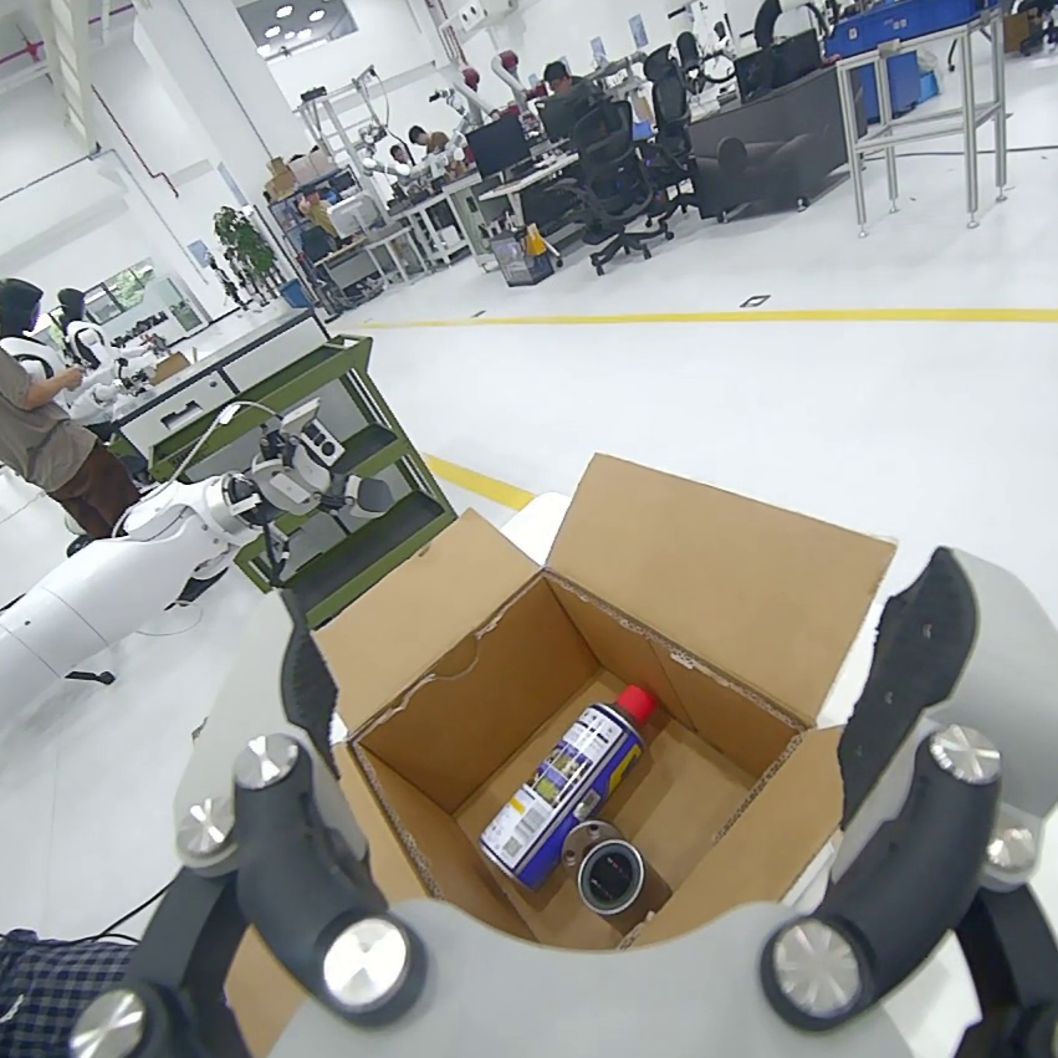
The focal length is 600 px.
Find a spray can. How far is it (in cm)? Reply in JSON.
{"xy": [570, 785], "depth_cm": 49.7}
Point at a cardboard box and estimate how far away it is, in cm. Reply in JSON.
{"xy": [713, 573], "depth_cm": 42.6}
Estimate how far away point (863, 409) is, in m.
1.957
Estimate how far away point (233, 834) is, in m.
0.073
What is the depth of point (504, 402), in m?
3.127
